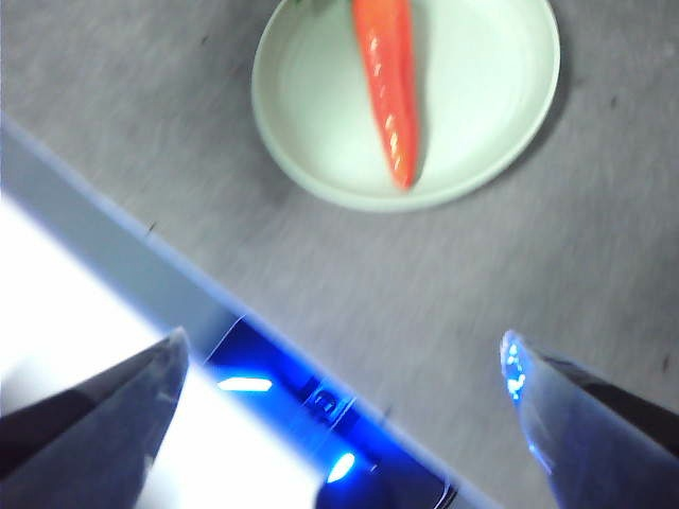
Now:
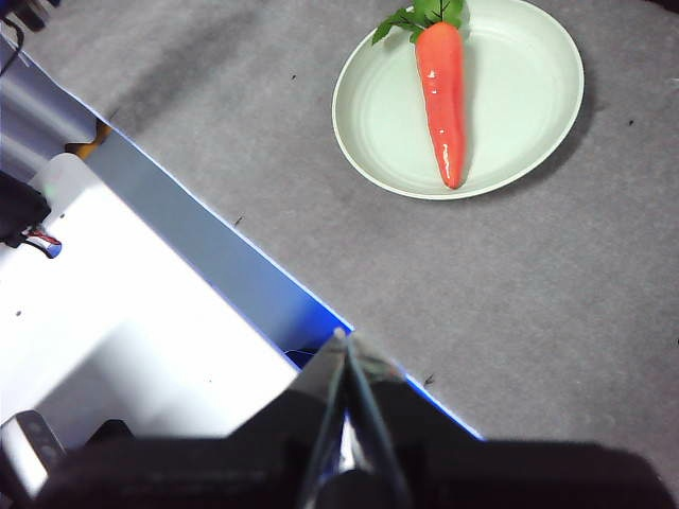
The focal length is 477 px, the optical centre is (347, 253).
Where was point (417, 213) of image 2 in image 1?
[366, 217]
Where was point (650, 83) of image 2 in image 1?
[636, 51]
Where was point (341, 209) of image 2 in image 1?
[276, 212]
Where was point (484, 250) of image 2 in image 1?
[444, 262]
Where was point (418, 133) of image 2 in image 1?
[364, 115]
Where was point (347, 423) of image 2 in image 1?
moved
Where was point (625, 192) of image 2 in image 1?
[605, 189]
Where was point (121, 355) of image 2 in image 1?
[29, 395]
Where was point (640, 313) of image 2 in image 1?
[621, 336]
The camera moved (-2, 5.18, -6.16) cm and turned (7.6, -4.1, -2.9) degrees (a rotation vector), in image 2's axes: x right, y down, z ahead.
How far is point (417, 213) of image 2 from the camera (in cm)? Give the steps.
Same point in image 1: (366, 217)
Lens distortion: small
Corrected for the turn = (366, 217) rotated by (-7.6, 4.1, 2.9) degrees = (401, 282)
Shift in y = 282 - 213 = 69 px
Pixels from centre = 282 - 253 = 29 px
Depth = (focal length * move down - pixels from centre * move ahead) / shift = (477 * 5.18 - 29 * (-6.16)) / 69 = (2470.86 - (-178.64)) / 69 = 2649.5 / 69 = 38.4 cm
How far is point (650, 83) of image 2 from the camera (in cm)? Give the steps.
Same point in image 1: (636, 51)
Lens distortion: small
Corrected for the turn = (636, 51) rotated by (-7.6, 4.1, 2.9) degrees = (679, 130)
Shift in y = 130 - 83 = 47 px
Pixels from centre = 130 - 253 = -123 px
Depth = (focal length * move down - pixels from centre * move ahead) / shift = (477 * 5.18 - (-123) * (-6.16)) / 47 = (2470.86 - 757.68) / 47 = 1713.18 / 47 = 36.5 cm
